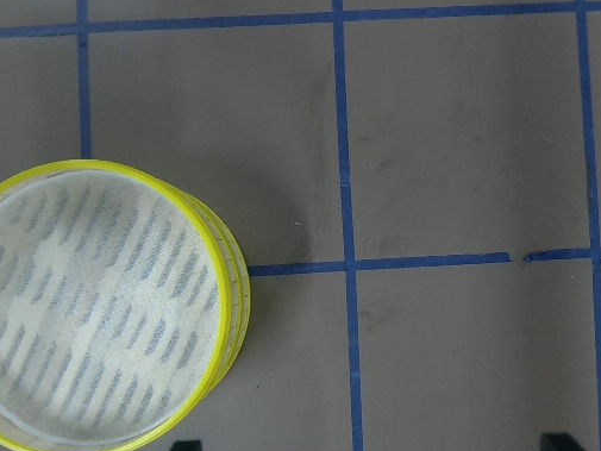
Operator: What's the 3D distance the spot at pixel (463,311) to the spot at pixel (44,245)? Use a full sentence.
Robot: The 3D distance between the spot at pixel (463,311) and the spot at pixel (44,245) comes to 36.7 centimetres.
Operator: Give me the direct distance from the spot at pixel (82,188) to the spot at pixel (83,256). Use a full sentence.
Robot: As the crow flies, the spot at pixel (82,188) to the spot at pixel (83,256) is 5.3 centimetres.
Operator: Depth check: which is nearer the camera, the spot at pixel (463,311) or the spot at pixel (83,256)? Use a full sentence.
Robot: Depth-wise, of the spot at pixel (463,311) and the spot at pixel (83,256), the nearer is the spot at pixel (83,256).
Operator: If you measured straight from the spot at pixel (396,320) to the spot at pixel (532,368) with a ruler, what would you get? Use a full sentence.
Robot: In the real scene, the spot at pixel (396,320) and the spot at pixel (532,368) are separated by 13.8 centimetres, point to point.
Operator: Work out how far the spot at pixel (396,320) is from the camera's viewpoint. Use a full sentence.
Robot: In this image, the depth of the spot at pixel (396,320) is roughly 51.5 centimetres.
Operator: Depth to the spot at pixel (82,188), please. Use a full sentence.
Robot: The range from the camera to the spot at pixel (82,188) is 43.5 centimetres.
Operator: Is it the spot at pixel (44,245) or the spot at pixel (148,137) that's closer to the camera? Use a full sentence.
Robot: Of the spot at pixel (44,245) and the spot at pixel (148,137), the shallower in depth is the spot at pixel (44,245).
